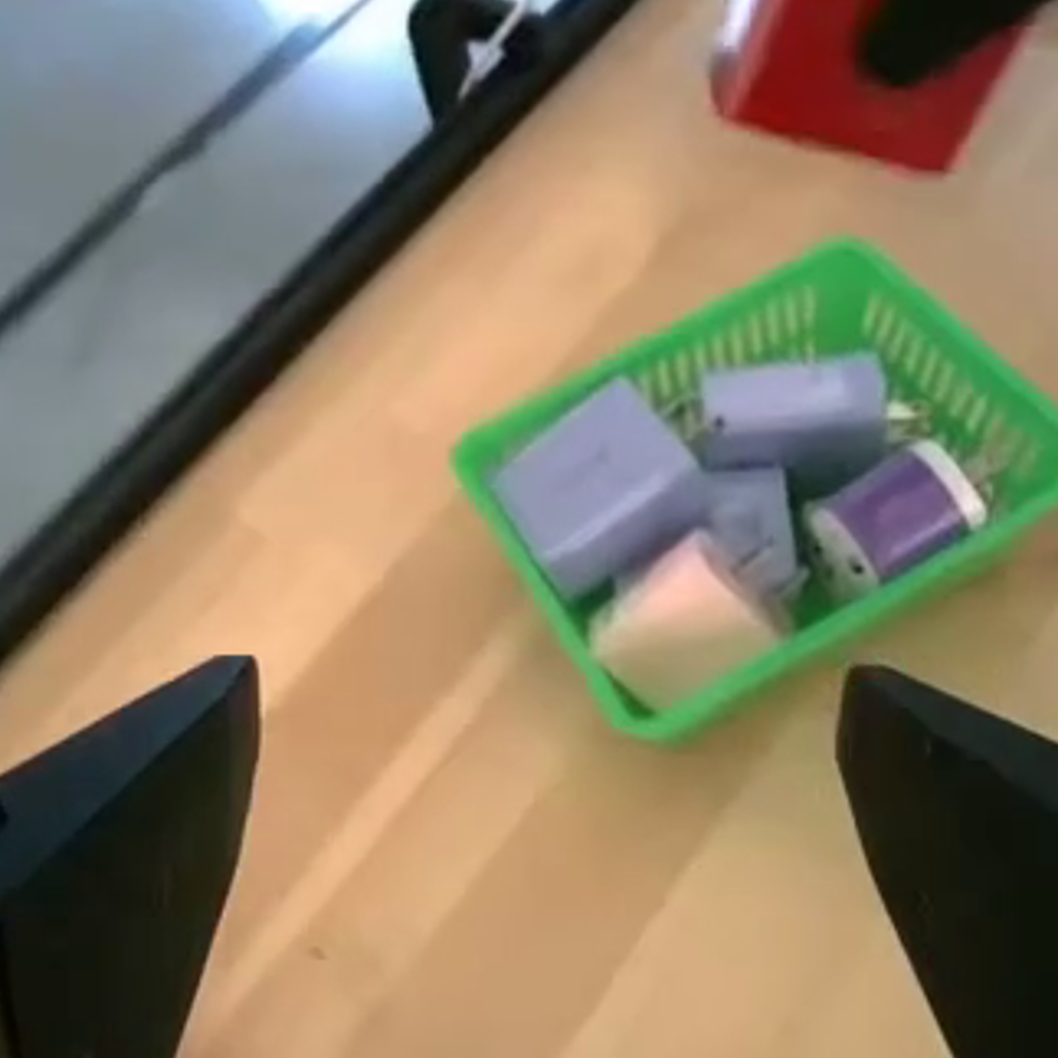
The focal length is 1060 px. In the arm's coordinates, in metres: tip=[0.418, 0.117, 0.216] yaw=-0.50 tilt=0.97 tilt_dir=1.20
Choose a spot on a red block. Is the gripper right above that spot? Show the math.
Red block: pixel (797, 90)
Where the gripper would land: (636, 1044)
Gap right in the picture ≈ 0.049 m
Gap up in the picture ≈ 0.120 m
Picture right, in the arm's axes = (cos(yaw), sin(yaw)) = (cos(-0.50), sin(-0.50)) = (0.878, -0.479)
Picture up, in the arm's axes = (-sin(yaw), cos(yaw)) = (0.479, 0.878)
Move = gap right × picture right + gap up × picture up = 0.049 × (0.878, -0.479) + 0.120 × (0.479, 0.878) = (0.101, 0.082) m
Goal = tip + move = (0.418, 0.117) + (0.101, 0.082) = (0.519, 0.199) m
Length of the move = √(0.101² + 0.082²) = 0.130 m
Lined up (within 0.02 m)? 0.130 ≥ 0.02, so no
